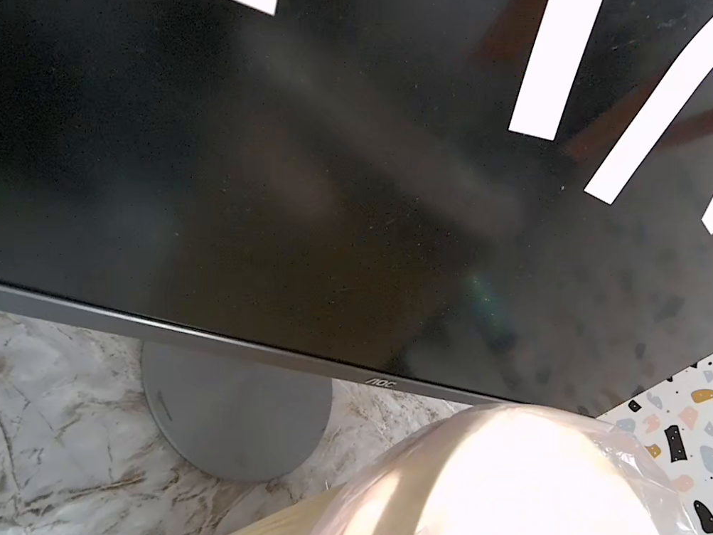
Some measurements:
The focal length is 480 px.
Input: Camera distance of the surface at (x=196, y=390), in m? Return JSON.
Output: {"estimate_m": 0.427}
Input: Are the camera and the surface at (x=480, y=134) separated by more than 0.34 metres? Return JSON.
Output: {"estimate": false}
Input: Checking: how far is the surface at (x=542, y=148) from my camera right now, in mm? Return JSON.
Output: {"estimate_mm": 201}
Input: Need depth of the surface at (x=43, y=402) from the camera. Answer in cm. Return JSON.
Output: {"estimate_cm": 36.4}
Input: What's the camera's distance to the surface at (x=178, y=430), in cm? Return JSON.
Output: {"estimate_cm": 40.4}
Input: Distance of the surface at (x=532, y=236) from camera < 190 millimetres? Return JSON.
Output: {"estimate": false}
